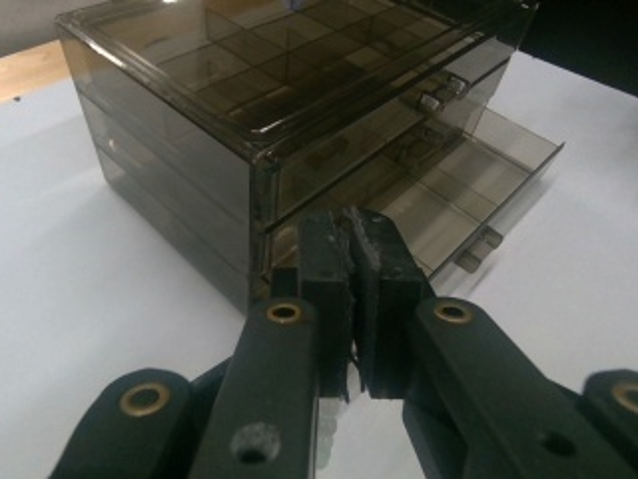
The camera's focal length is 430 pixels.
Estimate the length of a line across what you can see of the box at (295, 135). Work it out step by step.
Real span: about 24.8 cm
Edge pixels: (103, 167), (485, 104)
Apparent span = sqrt((485 - 103)^2 + (167 - 104)^2) = 387 px
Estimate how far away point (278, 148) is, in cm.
14.7
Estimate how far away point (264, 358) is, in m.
0.06
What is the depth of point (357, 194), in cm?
21.9
